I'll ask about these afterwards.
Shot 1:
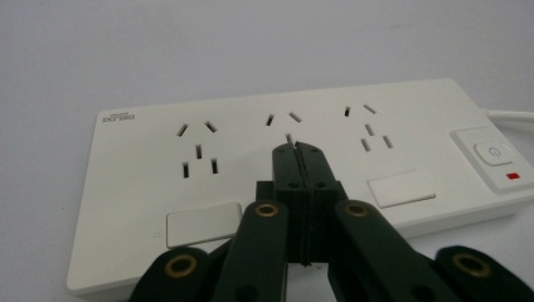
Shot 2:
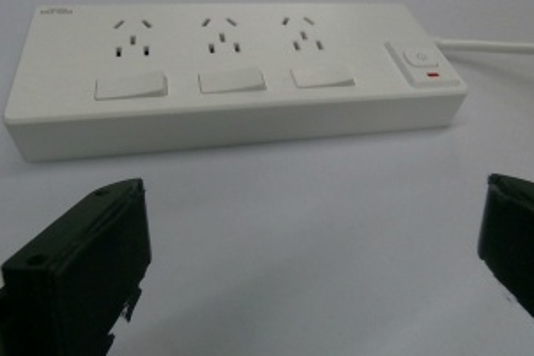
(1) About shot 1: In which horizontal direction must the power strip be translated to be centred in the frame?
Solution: Left.
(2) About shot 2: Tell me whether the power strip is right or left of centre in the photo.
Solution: Left.
